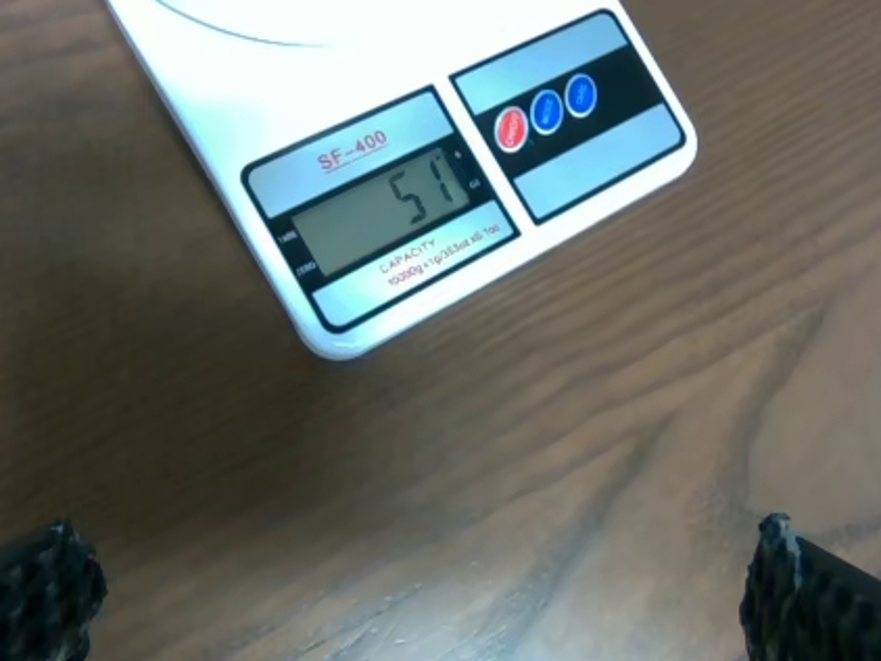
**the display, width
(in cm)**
1.9 centimeters

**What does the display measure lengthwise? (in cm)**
5.1 centimeters

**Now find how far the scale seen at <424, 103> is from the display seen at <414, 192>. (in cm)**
3.0 centimeters

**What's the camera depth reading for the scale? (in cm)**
21.0 centimeters

